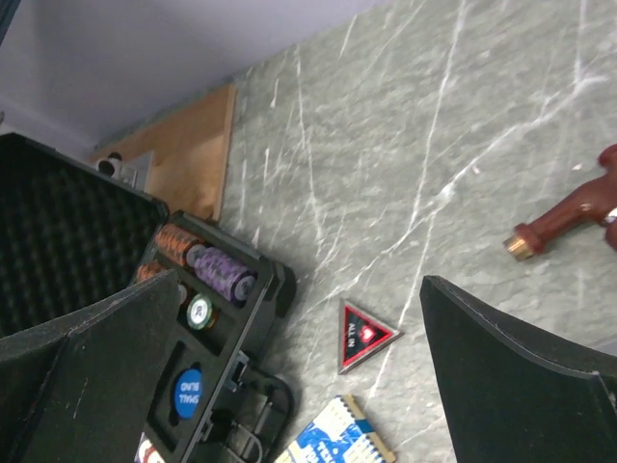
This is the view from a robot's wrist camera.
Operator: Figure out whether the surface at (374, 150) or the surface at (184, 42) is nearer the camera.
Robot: It's the surface at (374, 150).
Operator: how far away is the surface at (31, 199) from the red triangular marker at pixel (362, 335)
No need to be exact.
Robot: Looks like 44 centimetres.
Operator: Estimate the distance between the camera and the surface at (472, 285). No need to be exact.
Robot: About 34 centimetres from the camera.
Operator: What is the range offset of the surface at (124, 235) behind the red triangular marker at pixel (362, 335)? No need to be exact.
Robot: 17 centimetres behind.
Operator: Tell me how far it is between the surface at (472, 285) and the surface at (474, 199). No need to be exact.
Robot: Close to 8 centimetres.
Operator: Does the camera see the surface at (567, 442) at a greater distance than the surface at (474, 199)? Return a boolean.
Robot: false
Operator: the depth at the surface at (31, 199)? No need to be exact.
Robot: I'd estimate 52 centimetres.
